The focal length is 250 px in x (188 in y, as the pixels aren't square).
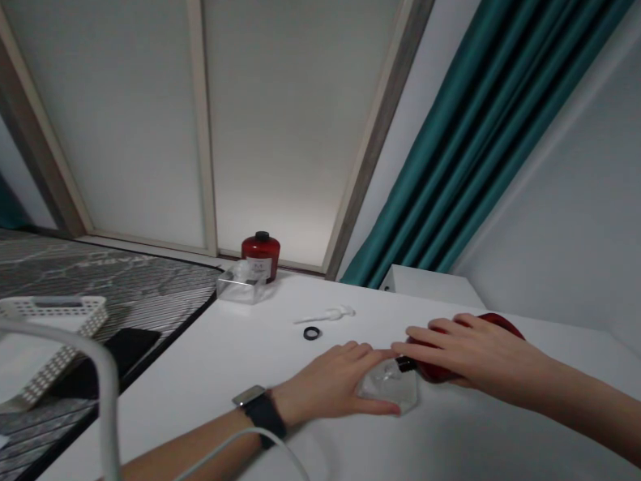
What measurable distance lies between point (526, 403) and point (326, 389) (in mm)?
198

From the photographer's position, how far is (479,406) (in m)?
0.34

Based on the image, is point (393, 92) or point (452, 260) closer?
point (393, 92)

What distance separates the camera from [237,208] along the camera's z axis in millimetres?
1622

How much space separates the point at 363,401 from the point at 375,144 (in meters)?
1.17

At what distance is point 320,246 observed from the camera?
5.684 feet

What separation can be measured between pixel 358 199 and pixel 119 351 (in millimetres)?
1088

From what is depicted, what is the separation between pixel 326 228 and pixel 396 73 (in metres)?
1.08

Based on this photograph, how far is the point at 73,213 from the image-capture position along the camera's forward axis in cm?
191.1

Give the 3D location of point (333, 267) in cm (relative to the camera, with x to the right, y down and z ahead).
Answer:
(8.6, 22.8, 159.1)

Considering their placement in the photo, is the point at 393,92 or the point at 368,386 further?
the point at 393,92

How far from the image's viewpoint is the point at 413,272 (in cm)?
120.8

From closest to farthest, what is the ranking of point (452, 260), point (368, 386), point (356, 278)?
point (368, 386), point (452, 260), point (356, 278)

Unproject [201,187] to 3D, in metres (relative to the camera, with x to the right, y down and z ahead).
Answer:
(-0.677, -0.404, 1.583)

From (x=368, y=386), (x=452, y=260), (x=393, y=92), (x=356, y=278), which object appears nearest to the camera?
(x=368, y=386)

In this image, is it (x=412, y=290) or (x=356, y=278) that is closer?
(x=412, y=290)

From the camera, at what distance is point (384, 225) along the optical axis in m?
1.22

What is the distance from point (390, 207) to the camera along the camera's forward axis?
1163 mm

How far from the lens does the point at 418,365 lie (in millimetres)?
271

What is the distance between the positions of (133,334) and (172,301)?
5.25 inches

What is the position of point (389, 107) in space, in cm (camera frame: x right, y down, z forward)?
(27.5, -69.6, 101.2)

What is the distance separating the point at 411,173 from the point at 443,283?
2.307 ft

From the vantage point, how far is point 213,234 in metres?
1.82
